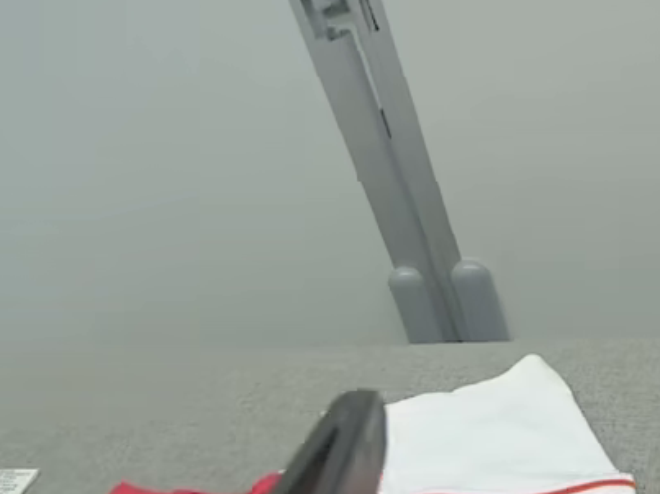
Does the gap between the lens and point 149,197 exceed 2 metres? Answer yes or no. no
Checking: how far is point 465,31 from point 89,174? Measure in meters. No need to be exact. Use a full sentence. In the real scene, point 465,31 and point 89,174 are separated by 0.44 metres, point to point.
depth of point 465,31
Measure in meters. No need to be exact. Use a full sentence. From the lens, point 465,31 is about 0.68 metres away.
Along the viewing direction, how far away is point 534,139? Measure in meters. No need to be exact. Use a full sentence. From the lens, point 534,139 is about 0.71 metres away.
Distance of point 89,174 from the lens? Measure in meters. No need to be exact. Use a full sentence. From where the picture was taken, point 89,174 is about 0.92 metres away.
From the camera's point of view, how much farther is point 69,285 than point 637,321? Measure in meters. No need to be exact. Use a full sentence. Taking point 637,321 as the reference, point 69,285 is farther away by 0.26 metres.
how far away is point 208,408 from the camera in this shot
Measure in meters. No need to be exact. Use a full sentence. The scene depth at point 208,408 is 0.50 metres.
